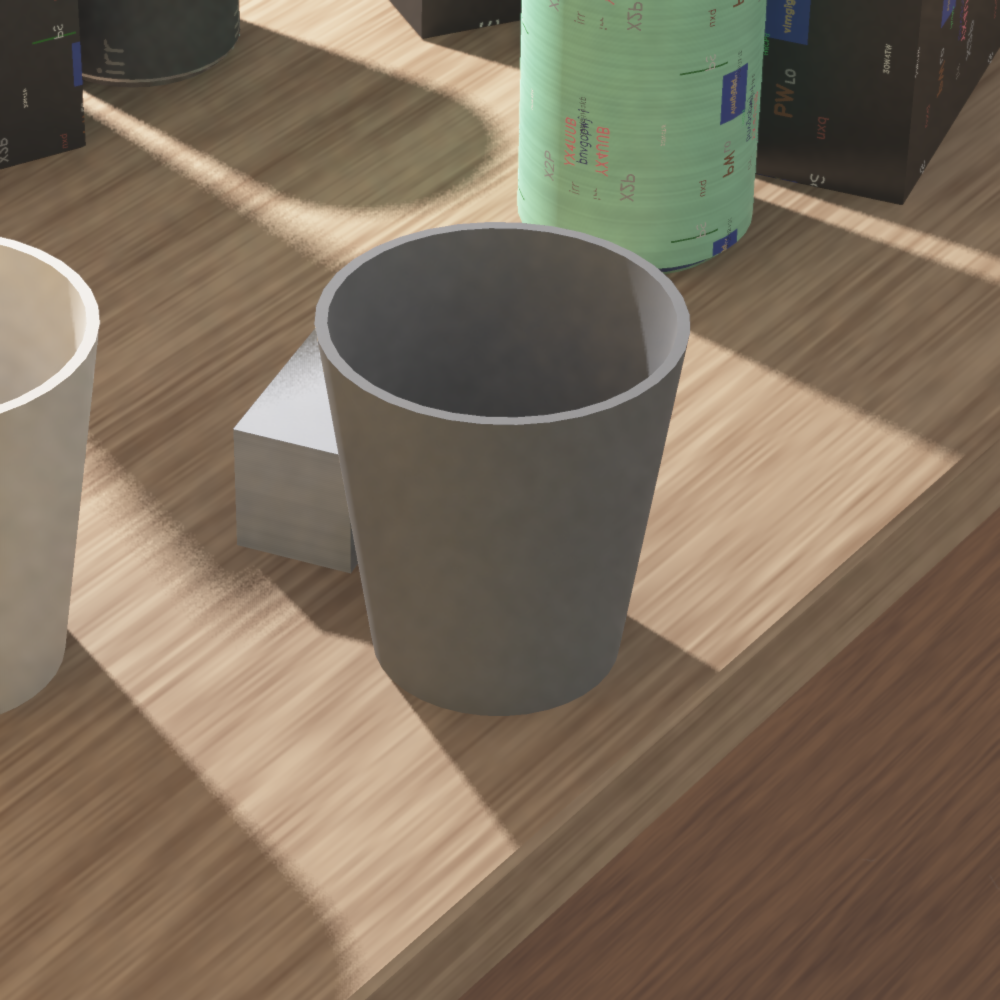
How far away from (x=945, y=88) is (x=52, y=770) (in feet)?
1.291

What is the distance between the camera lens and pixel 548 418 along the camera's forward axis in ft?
2.743

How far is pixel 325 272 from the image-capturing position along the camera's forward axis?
3.502 ft

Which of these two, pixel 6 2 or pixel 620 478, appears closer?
pixel 620 478

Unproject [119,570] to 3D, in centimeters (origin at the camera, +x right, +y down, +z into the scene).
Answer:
(-9.9, 1.8, 94.7)

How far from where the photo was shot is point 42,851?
0.856m

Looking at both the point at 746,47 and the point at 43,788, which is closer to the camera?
the point at 43,788

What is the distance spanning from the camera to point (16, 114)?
3.623 ft

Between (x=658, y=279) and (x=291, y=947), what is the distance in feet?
0.610

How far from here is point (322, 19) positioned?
1195 mm

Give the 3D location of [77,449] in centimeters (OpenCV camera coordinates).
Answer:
(-10.1, -1.2, 86.8)

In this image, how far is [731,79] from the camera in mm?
1035

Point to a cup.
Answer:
[499,502]

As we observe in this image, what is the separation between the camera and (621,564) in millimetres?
885

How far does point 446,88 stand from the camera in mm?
1159

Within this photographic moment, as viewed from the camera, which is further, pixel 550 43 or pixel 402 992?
pixel 550 43

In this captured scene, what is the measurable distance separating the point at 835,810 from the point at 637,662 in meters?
1.267

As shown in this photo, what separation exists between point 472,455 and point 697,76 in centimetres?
22.4
